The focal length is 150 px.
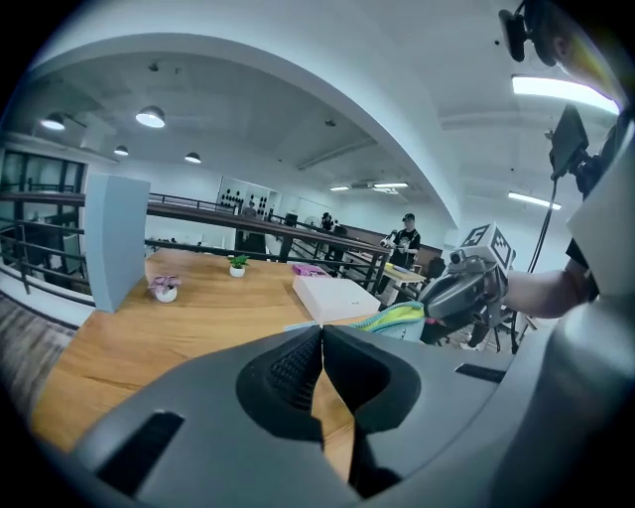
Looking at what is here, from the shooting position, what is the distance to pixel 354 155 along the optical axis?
12.344 ft

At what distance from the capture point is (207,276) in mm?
513

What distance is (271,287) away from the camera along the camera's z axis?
23.92 inches

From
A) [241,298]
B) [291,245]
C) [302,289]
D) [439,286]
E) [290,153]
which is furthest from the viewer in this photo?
[290,153]

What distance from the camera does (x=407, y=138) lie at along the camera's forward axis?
4.420 feet

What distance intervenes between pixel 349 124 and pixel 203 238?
5233 millimetres

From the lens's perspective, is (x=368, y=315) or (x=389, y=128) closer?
(x=368, y=315)

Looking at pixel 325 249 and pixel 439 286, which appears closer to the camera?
pixel 439 286

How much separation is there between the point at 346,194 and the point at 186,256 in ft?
19.836

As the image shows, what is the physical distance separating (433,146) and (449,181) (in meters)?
1.083

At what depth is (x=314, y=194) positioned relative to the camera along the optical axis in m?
5.737

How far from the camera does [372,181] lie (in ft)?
15.491

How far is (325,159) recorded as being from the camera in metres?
4.285

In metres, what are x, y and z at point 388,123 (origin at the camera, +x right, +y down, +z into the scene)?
(0.694, -1.296, 1.144)

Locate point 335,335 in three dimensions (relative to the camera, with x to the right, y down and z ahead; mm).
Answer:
(11, 55, 92)

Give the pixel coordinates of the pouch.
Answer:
(401, 318)

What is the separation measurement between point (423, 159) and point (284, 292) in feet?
7.731

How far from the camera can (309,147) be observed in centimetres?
393.3
